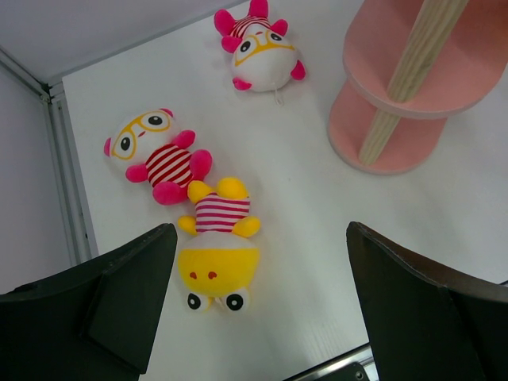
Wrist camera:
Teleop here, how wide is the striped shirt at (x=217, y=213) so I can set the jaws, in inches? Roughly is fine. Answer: Somewhere near 2 in.
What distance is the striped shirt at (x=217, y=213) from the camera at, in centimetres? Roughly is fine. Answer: Approximately 45 cm.
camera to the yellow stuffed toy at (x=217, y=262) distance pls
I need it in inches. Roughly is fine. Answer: Approximately 16 in.
